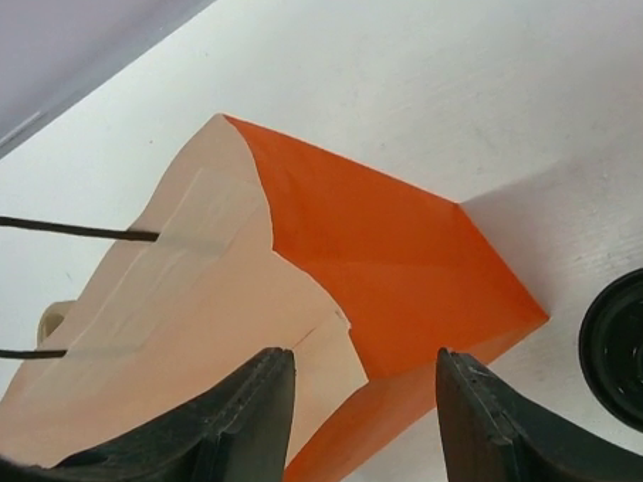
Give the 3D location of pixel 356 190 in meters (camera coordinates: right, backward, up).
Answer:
(0.017, -0.267, 0.024)

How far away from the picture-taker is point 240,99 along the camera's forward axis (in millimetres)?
549

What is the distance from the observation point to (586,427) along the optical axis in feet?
1.205

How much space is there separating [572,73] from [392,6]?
0.529ft

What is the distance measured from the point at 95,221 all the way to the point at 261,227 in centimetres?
45.8

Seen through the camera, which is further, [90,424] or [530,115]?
[530,115]

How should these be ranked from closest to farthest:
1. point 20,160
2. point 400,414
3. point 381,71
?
point 400,414
point 381,71
point 20,160

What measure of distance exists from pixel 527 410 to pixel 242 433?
0.047 m

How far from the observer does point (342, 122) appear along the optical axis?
48.6cm

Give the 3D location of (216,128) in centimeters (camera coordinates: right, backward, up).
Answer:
(-3.8, -21.0, 4.1)

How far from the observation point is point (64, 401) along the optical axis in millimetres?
283

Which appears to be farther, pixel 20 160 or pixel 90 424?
pixel 20 160

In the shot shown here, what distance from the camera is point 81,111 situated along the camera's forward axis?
679 mm

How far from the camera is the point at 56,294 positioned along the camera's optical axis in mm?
694

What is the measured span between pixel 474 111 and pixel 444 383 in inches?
13.07

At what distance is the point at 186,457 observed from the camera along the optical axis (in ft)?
0.230

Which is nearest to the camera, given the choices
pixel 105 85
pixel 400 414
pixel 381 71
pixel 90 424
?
pixel 400 414

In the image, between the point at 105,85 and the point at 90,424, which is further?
the point at 105,85

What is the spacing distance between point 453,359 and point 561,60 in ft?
1.108

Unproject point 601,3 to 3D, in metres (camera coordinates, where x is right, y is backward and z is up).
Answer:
(0.194, -0.376, 0.165)

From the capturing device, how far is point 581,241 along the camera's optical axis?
376 millimetres

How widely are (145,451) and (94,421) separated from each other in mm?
255

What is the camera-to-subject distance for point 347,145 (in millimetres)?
483
